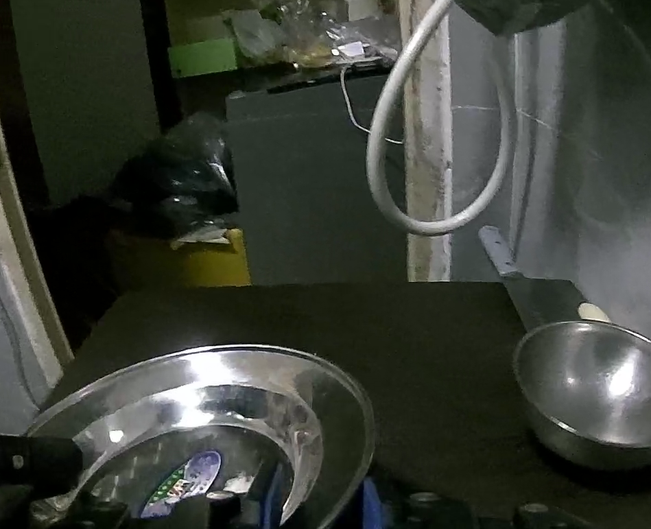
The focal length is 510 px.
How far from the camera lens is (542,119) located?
54.8cm

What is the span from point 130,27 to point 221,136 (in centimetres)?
59.5

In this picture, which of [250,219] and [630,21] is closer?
[630,21]

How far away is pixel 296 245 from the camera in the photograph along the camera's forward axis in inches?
46.54

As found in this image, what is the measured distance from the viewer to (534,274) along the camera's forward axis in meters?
0.60

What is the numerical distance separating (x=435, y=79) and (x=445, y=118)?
0.06 m

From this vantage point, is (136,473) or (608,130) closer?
(136,473)

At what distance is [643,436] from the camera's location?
0.26 m

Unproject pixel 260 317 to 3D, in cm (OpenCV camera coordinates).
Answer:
(-5.9, 4.7, 46.0)

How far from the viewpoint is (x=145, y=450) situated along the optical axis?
0.632 ft

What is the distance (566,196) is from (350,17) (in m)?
1.53

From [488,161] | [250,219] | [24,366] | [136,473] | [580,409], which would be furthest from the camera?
[250,219]

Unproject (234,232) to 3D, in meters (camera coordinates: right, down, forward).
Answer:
(-0.295, -0.107, 1.657)

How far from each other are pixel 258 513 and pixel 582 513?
0.24 m

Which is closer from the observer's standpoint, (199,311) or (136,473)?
(136,473)

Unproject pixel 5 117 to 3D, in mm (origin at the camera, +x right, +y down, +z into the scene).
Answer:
(-569, -291, 766)

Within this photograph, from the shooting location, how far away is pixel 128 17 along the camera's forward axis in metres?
1.69

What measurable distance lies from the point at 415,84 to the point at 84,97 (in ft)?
4.57

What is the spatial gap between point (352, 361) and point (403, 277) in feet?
2.67

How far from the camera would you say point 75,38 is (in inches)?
59.50

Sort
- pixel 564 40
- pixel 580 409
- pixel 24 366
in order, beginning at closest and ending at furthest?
pixel 580 409, pixel 564 40, pixel 24 366

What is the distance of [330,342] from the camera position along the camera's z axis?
0.42 m

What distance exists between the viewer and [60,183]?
1583 mm
